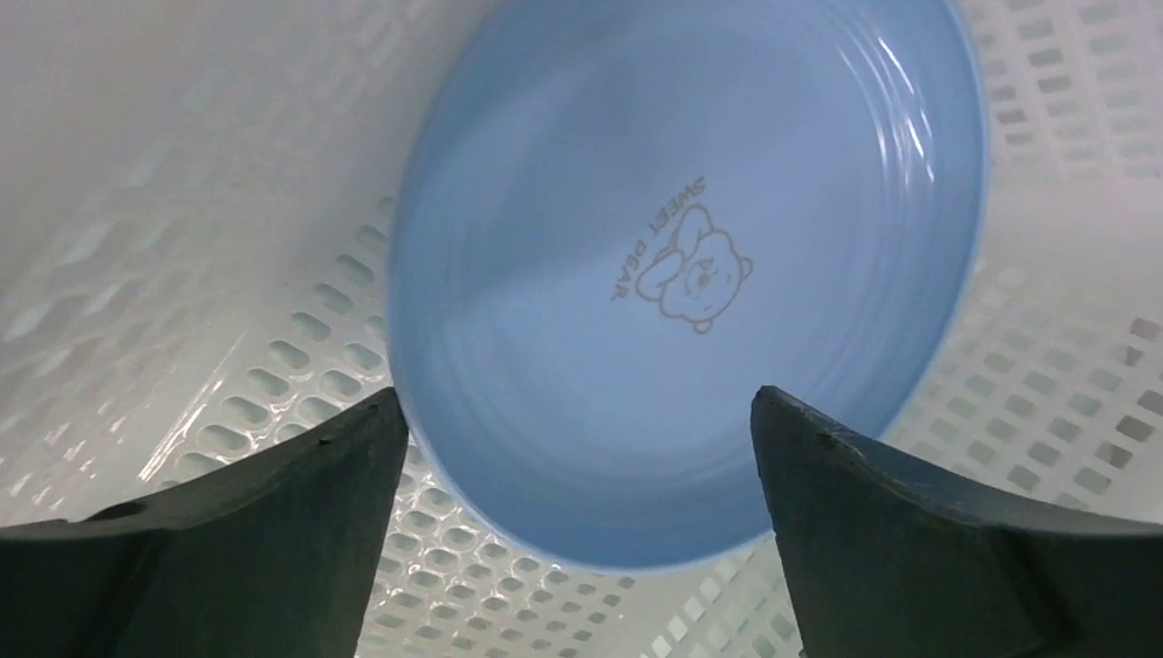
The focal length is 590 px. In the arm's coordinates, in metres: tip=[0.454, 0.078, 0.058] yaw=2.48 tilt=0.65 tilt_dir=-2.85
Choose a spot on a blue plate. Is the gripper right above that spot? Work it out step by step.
Blue plate: at (691, 198)
Spot straight below the gripper: (527, 349)
Gap right in the image ≈ 0.057 m
Gap up in the image ≈ 0.043 m
Image right, in the arm's axes = (cos(yaw), sin(yaw)) = (cos(2.48), sin(2.48)) = (-0.789, 0.614)
Image up, in the arm's axes = (-sin(yaw), cos(yaw)) = (-0.614, -0.789)
Move = gap right * image right + gap up * image up = 0.057 * (-0.789, 0.614) + 0.043 * (-0.614, -0.789) = (-0.071, 0.001) m
New position = tip + move = (0.454, 0.078) + (-0.071, 0.001) = (0.383, 0.079) m
Distance to move = sqrt((-0.071)^2 + 0.001^2) = 0.071 m
Lined up (within 0.02 m)? 0.071 >= 0.02, so no
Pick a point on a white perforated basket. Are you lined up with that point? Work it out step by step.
White perforated basket: at (211, 119)
Spot straight below the gripper: (527, 349)
Gap right in the image ≈ -0.073 m
Gap up in the image ≈ 0.069 m
Image right, in the arm's axes = (cos(yaw), sin(yaw)) = (cos(2.48), sin(2.48)) = (-0.789, 0.614)
Image up, in the arm's axes = (-sin(yaw), cos(yaw)) = (-0.614, -0.789)
Move = gap right * image right + gap up * image up = -0.073 * (-0.789, 0.614) + 0.069 * (-0.614, -0.789) = (0.015, -0.099) m
New position = tip + move = (0.454, 0.078) + (0.015, -0.099) = (0.469, -0.021) m
Distance to move = sqrt(0.015^2 + (-0.099)^2) = 0.100 m
Lined up (within 0.02 m)? 0.100 >= 0.02, so no
